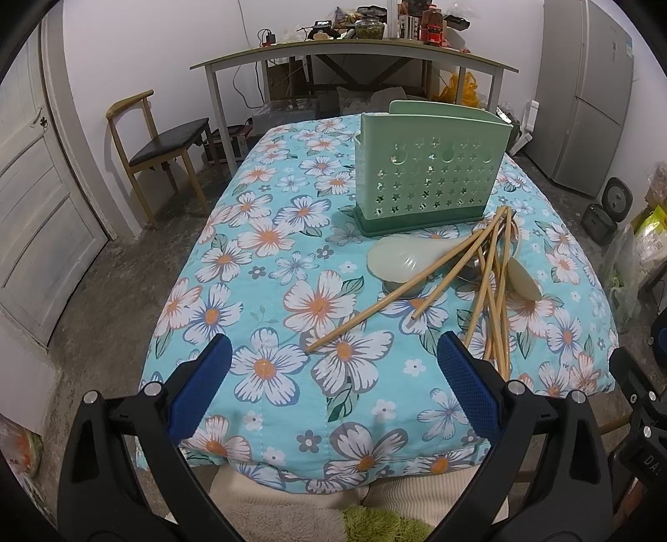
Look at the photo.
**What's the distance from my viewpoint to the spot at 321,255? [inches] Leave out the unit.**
10.9

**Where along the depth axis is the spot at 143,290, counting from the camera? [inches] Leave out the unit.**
34.1

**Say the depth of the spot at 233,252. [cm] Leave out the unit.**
28.2

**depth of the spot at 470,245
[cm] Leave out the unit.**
26.6

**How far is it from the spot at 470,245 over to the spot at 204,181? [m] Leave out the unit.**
1.626

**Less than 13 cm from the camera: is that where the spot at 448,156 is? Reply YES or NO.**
NO.

